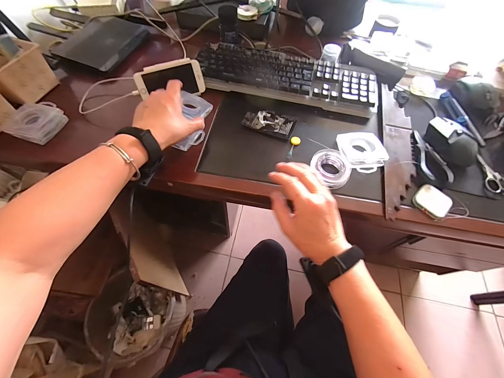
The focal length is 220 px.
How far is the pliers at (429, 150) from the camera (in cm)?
43.2
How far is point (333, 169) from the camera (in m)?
0.40
